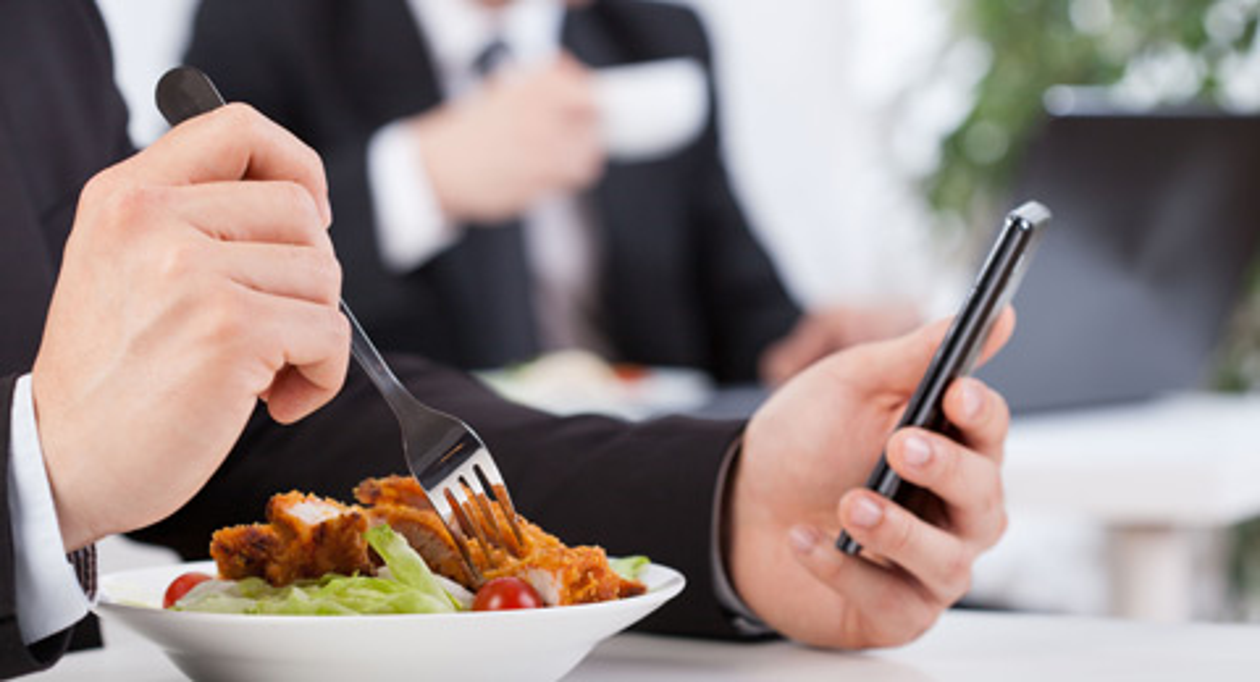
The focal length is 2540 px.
Compared with the breaded chicken piece at (x=507, y=562), is the white coffee cup closer to the camera?
1. Yes 2. No
2.
Tell me how much more distant point (x=946, y=504) is than the silver fork at (x=421, y=423).
1. 101 mm 2. 147 mm 3. 214 mm 4. 312 mm
2.
Find the depth of point (x=177, y=187).
1. 706 mm 2. 1239 mm
1.
From this vantage point, how far off is the black smartphone at (x=962, y=342)?
1. 444 mm 2. 876 mm 3. 3408 mm 4. 1728 mm
2.
Between the black smartphone at (x=962, y=342) and the breaded chicken piece at (x=507, y=562), what's the distance?
1. 63 mm 2. 203 mm 3. 364 mm 4. 113 mm
2.
I'm wondering how far the silver fork at (x=421, y=423) is from the shirt cuff at (x=720, y=554).
1. 209 mm 2. 132 mm 3. 52 mm 4. 83 mm
1.
